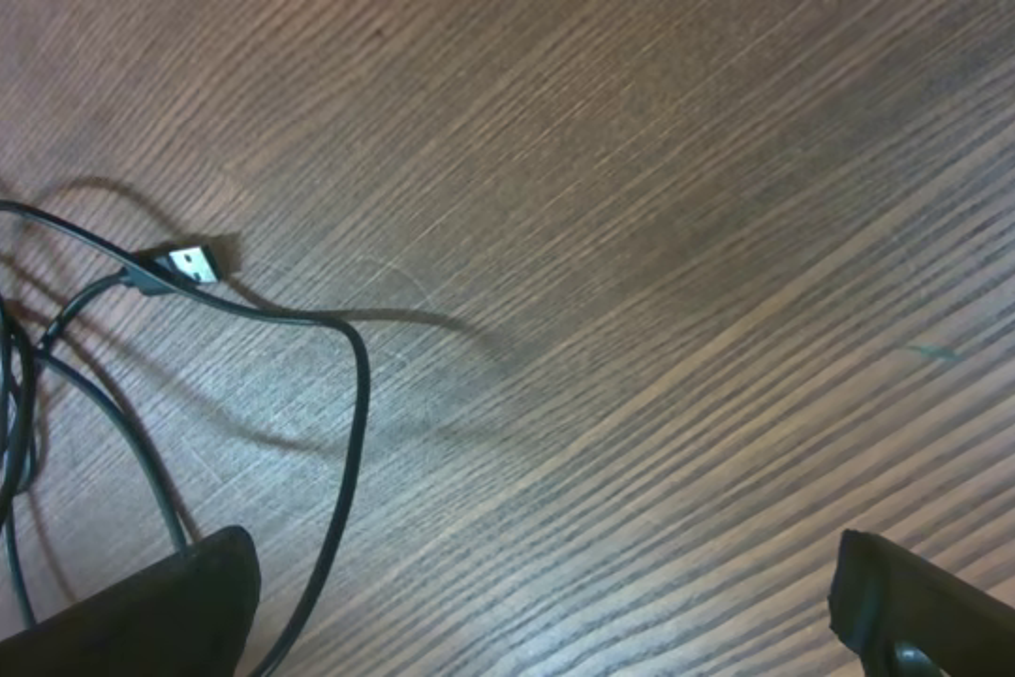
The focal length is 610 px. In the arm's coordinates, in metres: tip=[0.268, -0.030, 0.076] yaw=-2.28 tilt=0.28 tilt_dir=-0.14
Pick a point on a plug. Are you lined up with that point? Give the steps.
Plug: at (187, 264)
Where the gripper would land: (600, 398)
Offset right in the image: about -0.132 m
Offset up in the image: about 0.037 m
Image right, in the arm's axes = (cos(yaw), sin(yaw)) = (cos(-2.28), sin(-2.28)) = (-0.651, -0.759)
Image up, in the arm's axes = (-sin(yaw), cos(yaw)) = (0.759, -0.651)
Move = offset right * image right + offset up * image up = -0.132 * (-0.651, -0.759) + 0.037 * (0.759, -0.651) = (0.114, 0.076) m
New position = tip + move = (0.268, -0.030) + (0.114, 0.076) = (0.382, 0.046) m
Length of the move = sqrt(0.114^2 + 0.076^2) = 0.137 m
Lined up (within 0.02 m)? 0.137 >= 0.02, so no
